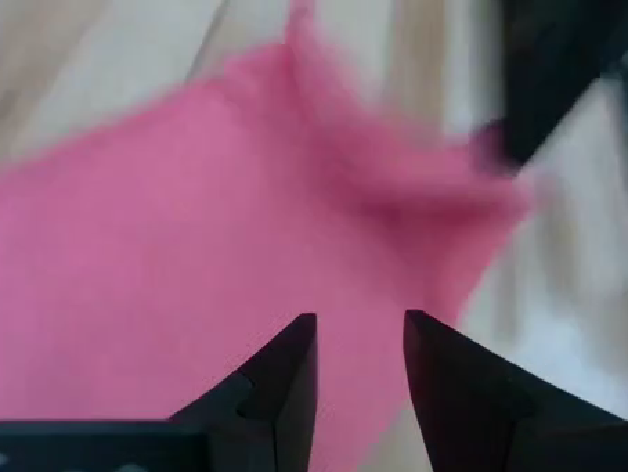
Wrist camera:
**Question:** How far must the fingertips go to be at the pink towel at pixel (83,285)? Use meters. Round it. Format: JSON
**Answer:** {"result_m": 0.10}

